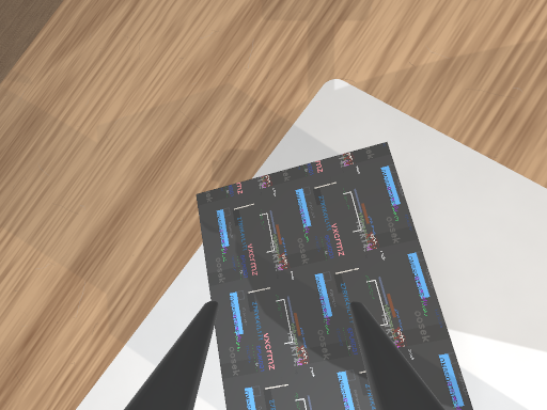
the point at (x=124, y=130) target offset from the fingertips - 194 mm to the left / 15 mm up / 313 mm forward.
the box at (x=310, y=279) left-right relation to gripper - Right.
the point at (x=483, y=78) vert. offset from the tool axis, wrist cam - 77 mm up.
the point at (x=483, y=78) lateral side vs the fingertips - Right.
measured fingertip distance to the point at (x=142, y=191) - 310 mm.
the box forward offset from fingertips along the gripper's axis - 95 mm.
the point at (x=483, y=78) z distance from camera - 346 mm.
